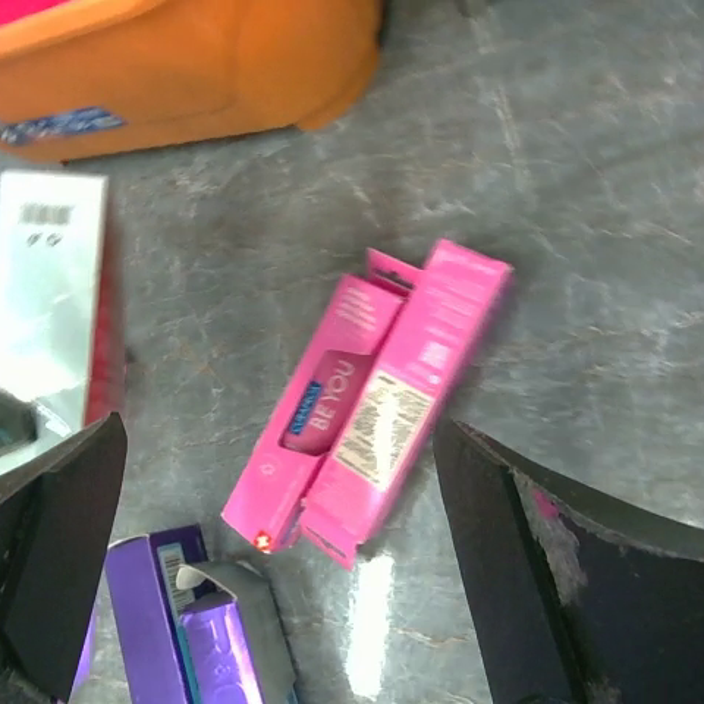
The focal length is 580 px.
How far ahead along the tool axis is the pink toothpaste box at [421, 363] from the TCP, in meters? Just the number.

0.10

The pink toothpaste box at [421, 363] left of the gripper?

no

